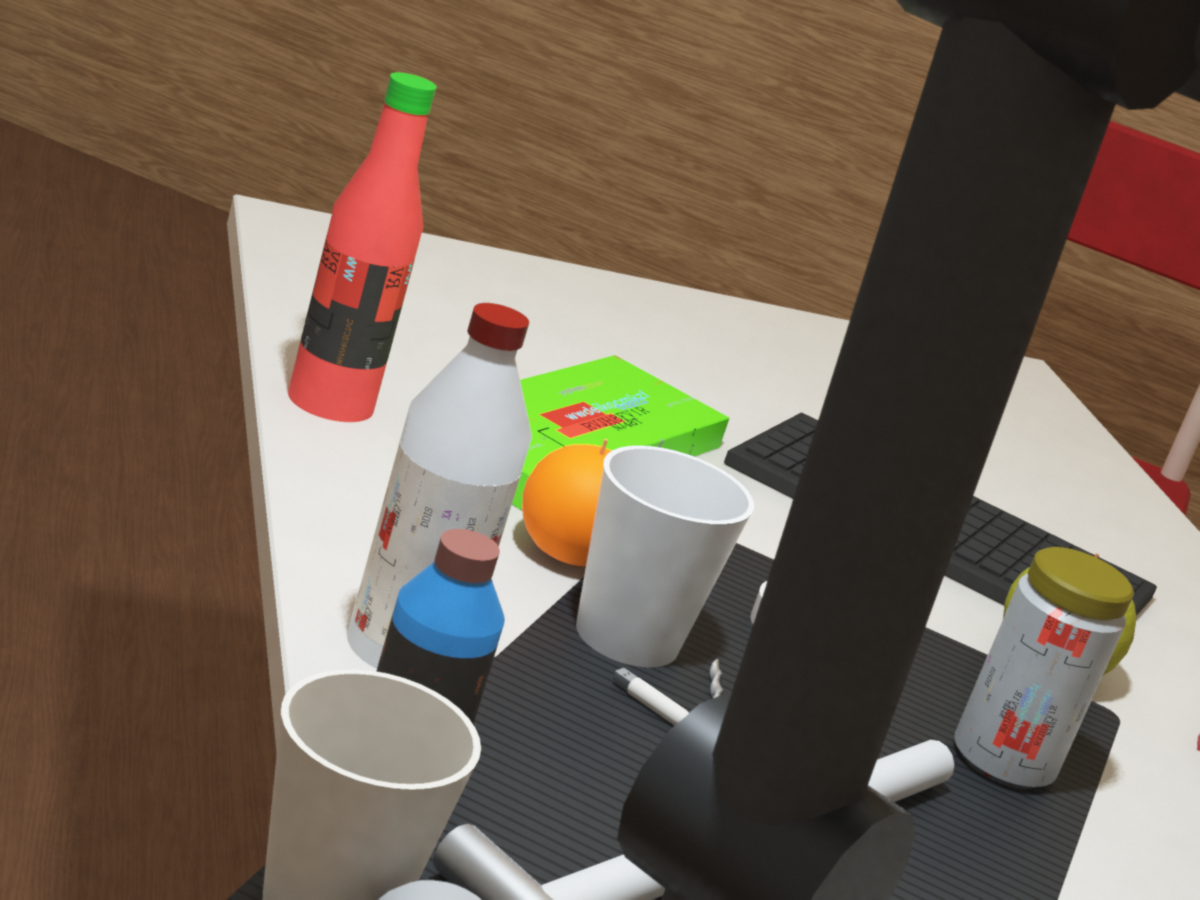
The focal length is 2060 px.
Of the plug located at (649, 696) and the bottle located at (365, 266), the camera is closer to the plug.
From where the picture was taken, the jar located at (1043, 668) is about 1157 mm away.
The real-world distance between the bottle located at (365, 266) and the jar located at (1043, 668) is approximately 500 mm.
